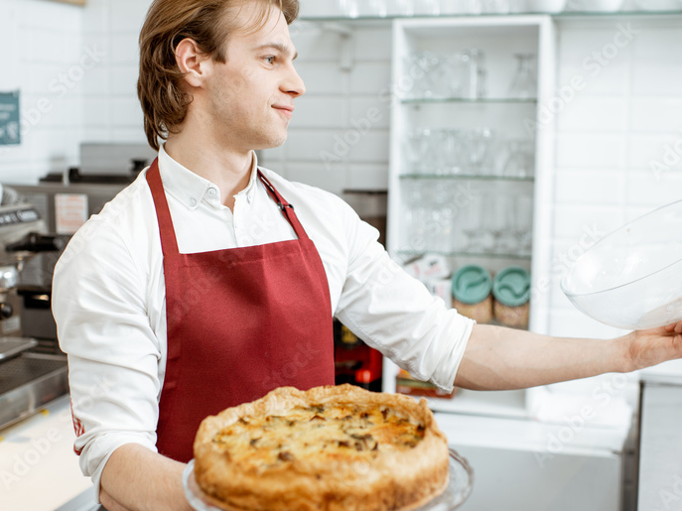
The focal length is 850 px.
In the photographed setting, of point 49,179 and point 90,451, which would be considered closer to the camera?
point 90,451

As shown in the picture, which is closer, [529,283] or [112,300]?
[112,300]

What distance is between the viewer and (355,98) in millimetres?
3131

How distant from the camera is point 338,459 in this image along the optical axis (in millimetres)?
1030

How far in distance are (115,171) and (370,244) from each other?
5.02 ft

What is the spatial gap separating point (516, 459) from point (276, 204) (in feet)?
4.32

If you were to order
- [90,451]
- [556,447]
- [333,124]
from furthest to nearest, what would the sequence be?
1. [333,124]
2. [556,447]
3. [90,451]

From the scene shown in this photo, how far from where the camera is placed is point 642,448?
7.33ft

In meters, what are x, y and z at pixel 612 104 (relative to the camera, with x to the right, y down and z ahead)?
(0.89, -0.50, 2.84)

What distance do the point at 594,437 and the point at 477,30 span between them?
1.34 metres

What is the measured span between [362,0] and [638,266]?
156cm

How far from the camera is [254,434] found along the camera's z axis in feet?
3.88

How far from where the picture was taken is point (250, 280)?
1515mm

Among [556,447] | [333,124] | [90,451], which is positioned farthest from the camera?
[333,124]

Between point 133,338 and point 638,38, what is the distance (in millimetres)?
2119

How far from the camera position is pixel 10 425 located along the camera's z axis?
6.93 feet

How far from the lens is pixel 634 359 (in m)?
1.56

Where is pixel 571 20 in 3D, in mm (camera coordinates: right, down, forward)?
(749, -765, 2805)

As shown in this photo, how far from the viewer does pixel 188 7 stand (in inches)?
59.1

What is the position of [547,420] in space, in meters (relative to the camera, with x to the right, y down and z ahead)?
(0.66, 0.53, 2.73)

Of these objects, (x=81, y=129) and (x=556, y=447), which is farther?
(x=81, y=129)

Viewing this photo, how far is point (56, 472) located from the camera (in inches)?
75.9

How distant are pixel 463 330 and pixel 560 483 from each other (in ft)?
3.62
